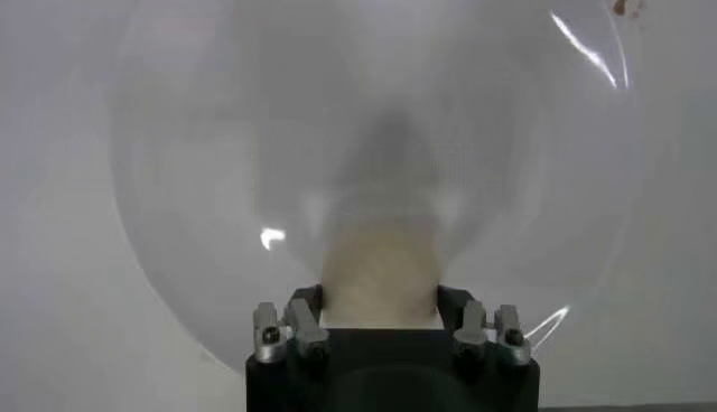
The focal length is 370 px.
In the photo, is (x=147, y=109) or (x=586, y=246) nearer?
(x=147, y=109)

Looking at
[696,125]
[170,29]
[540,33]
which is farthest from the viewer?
[696,125]

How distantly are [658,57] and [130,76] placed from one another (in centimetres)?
33.6

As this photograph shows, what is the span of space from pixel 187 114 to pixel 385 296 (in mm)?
162

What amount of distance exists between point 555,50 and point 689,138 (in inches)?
4.81

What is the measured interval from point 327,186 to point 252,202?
49 millimetres

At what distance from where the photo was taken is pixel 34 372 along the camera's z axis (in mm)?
241

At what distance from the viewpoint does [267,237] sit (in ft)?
0.789

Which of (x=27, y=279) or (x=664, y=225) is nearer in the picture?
(x=27, y=279)

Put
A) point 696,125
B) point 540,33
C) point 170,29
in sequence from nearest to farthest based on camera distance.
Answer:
point 170,29
point 540,33
point 696,125

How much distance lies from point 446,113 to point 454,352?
0.150 m

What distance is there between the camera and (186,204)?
9.02 inches

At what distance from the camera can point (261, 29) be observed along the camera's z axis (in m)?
0.218

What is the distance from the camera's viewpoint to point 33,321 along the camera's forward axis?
0.237 metres

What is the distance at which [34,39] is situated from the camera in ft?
0.715

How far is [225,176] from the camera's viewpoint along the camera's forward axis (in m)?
0.230

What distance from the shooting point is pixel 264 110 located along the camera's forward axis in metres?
0.227

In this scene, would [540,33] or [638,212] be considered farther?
[638,212]

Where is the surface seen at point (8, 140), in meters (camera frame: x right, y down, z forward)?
(-0.217, -0.041, 0.224)

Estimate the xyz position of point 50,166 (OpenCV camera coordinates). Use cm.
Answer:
(-19.5, -2.6, 22.7)

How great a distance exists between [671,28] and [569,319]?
21.2cm

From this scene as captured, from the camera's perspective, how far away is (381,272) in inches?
8.93

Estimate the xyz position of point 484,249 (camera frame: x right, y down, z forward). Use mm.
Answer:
(84, 29, 253)
